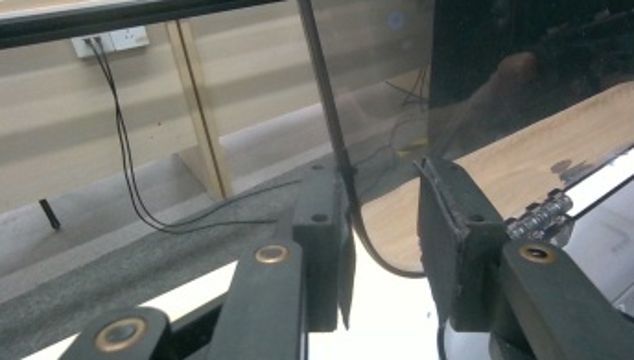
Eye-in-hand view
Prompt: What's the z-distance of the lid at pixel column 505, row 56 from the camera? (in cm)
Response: 14.5 cm

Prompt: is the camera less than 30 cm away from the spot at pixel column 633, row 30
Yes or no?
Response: yes

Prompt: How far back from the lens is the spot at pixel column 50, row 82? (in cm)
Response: 102.3 cm

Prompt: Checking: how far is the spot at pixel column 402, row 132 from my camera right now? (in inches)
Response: 4.6 in

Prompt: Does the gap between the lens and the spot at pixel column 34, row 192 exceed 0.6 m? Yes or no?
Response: yes

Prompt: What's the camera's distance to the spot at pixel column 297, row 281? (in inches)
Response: 2.5 in

